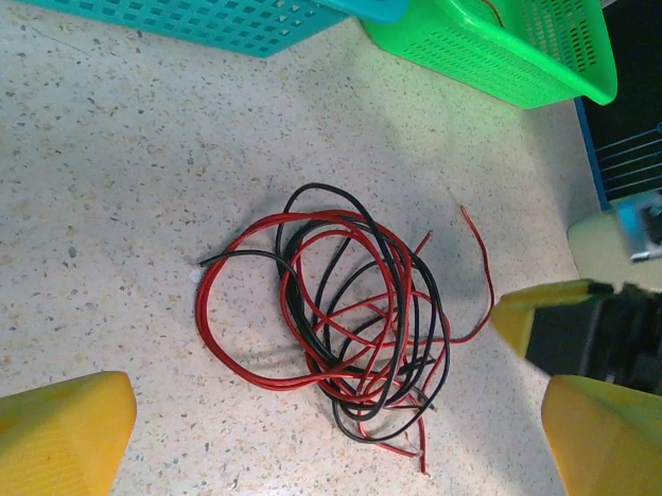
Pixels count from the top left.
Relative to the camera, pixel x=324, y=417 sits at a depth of 271 millimetres.
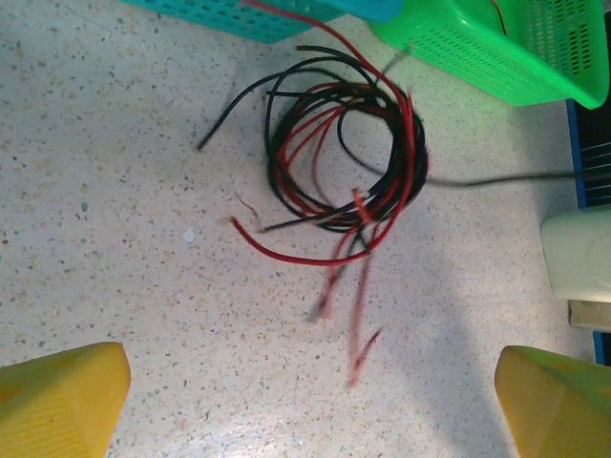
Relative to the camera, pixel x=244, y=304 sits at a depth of 264 millimetres.
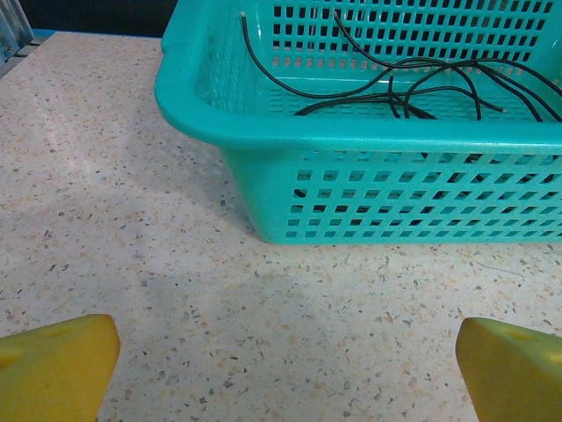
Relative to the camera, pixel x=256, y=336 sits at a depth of 166 millimetres.
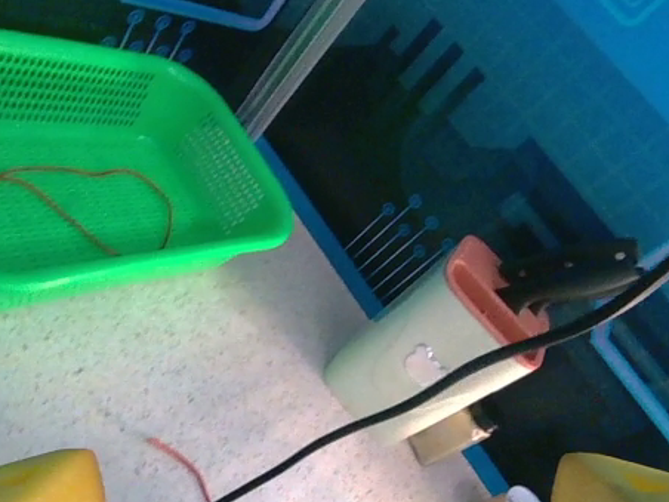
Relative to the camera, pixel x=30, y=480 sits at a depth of 75 millimetres.
